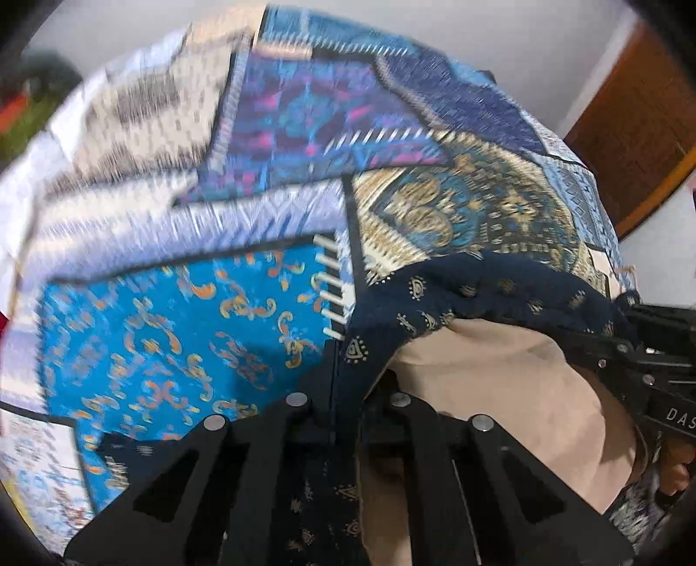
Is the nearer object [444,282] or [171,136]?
[444,282]

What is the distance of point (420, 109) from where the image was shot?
0.21 m

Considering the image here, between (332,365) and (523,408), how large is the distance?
0.10 meters

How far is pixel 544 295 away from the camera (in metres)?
0.11

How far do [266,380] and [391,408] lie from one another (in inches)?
3.57

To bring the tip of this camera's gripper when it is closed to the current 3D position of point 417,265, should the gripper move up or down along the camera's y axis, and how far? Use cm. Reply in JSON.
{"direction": "up", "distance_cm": 4.2}

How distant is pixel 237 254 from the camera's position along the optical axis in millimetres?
144

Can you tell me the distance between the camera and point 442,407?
104 millimetres

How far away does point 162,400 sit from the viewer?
0.425 feet

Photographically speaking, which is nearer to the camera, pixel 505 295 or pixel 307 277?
pixel 505 295

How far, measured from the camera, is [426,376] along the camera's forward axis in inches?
4.39

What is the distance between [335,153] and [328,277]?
0.315 ft

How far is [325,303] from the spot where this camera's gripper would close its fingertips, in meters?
0.03

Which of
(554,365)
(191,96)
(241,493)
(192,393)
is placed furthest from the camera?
(191,96)

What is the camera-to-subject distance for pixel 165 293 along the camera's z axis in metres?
0.14

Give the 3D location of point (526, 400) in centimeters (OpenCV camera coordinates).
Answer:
(8.9, 6.0, 10.3)

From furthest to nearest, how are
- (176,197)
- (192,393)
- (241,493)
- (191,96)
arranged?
(191,96) > (176,197) > (192,393) > (241,493)

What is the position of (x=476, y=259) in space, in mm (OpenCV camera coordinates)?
(59, -10, 114)

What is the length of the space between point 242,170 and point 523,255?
0.22 meters

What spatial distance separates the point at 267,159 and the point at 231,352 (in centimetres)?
15.4

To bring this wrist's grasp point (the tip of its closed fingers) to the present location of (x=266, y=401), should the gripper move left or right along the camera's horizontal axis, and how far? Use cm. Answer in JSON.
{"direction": "left", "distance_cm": 4.9}

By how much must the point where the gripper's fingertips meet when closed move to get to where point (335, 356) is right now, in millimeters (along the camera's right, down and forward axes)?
(-5, -6, -31)

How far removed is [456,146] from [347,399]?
0.635 feet

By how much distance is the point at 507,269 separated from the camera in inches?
4.38

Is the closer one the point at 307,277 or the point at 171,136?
the point at 307,277

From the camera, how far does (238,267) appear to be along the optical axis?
143mm

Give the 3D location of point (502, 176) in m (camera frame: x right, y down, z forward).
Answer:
(0.119, -0.082, 0.172)
